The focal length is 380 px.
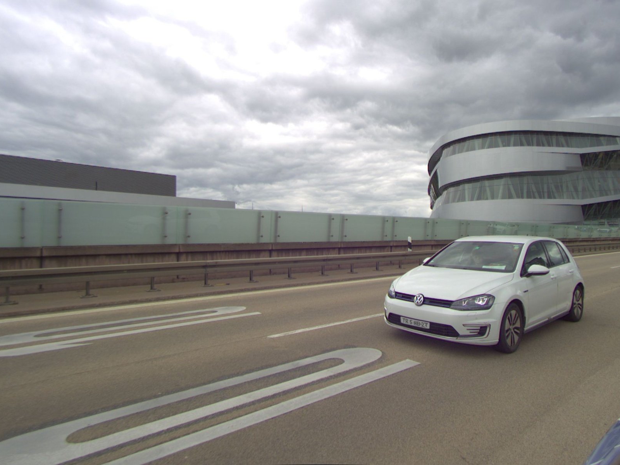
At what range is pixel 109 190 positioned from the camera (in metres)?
67.0

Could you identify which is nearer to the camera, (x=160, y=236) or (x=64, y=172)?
(x=160, y=236)

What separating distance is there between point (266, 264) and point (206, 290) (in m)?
2.06

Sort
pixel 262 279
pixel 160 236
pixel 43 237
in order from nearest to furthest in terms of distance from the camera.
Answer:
pixel 43 237, pixel 160 236, pixel 262 279

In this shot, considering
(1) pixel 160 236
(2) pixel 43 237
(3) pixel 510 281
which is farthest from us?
(1) pixel 160 236

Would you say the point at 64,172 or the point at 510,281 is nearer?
the point at 510,281

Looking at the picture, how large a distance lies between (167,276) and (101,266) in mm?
2295

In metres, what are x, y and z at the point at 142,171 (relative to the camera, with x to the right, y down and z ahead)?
(-30.49, -10.68, 71.03)

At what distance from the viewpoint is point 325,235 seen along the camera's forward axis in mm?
13910

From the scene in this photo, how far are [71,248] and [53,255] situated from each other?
357 millimetres

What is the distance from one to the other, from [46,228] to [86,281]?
143 centimetres

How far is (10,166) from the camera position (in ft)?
189

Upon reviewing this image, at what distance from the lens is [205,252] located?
11.0 m

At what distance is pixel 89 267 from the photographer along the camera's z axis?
26.5 ft

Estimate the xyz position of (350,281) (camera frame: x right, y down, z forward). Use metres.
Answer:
(1.22, 1.39, 11.35)

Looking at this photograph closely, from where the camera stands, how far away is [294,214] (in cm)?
1291

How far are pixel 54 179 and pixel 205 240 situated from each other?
63.0 metres

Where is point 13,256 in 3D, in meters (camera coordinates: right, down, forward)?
(-6.29, 0.49, 8.38)

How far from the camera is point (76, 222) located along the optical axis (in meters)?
9.12

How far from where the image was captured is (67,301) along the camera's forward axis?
7.69 m

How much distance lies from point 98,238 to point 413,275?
7.62 m

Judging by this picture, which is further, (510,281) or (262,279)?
(262,279)

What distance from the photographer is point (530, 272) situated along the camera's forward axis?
527 centimetres
